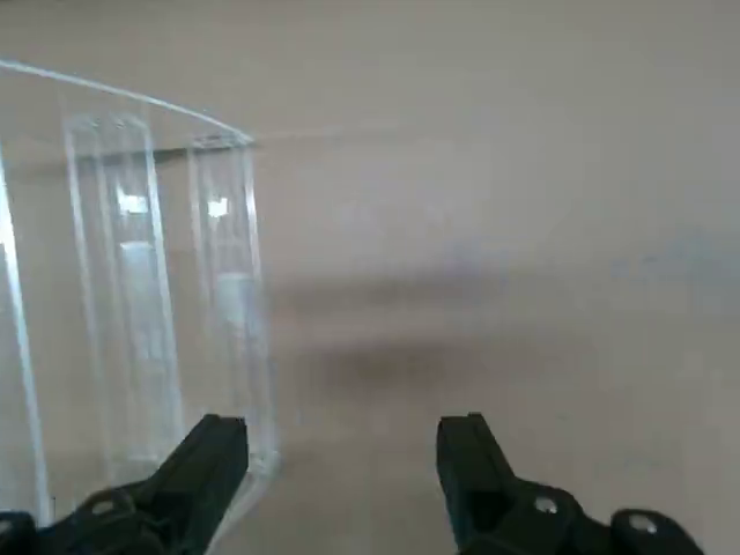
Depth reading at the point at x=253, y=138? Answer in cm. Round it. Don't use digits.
Forty-two centimetres.
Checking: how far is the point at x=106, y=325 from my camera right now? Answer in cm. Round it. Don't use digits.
Forty-five centimetres.
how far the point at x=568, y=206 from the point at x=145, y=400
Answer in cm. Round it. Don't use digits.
Forty-six centimetres.
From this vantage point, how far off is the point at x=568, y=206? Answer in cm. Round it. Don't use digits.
Forty-two centimetres.
